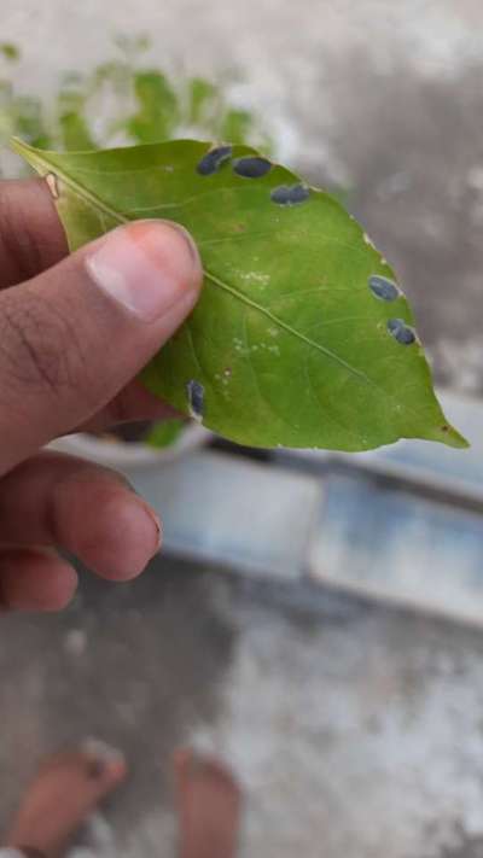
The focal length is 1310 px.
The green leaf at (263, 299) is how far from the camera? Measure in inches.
8.2 in
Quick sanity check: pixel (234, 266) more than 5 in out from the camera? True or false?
True
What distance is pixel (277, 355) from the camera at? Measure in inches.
8.3 in
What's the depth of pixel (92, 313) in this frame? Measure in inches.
8.3 in
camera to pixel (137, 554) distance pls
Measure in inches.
10.7 in
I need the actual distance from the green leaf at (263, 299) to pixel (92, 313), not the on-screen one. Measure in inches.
1.1 in
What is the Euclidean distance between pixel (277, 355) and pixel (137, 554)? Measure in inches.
3.1 in
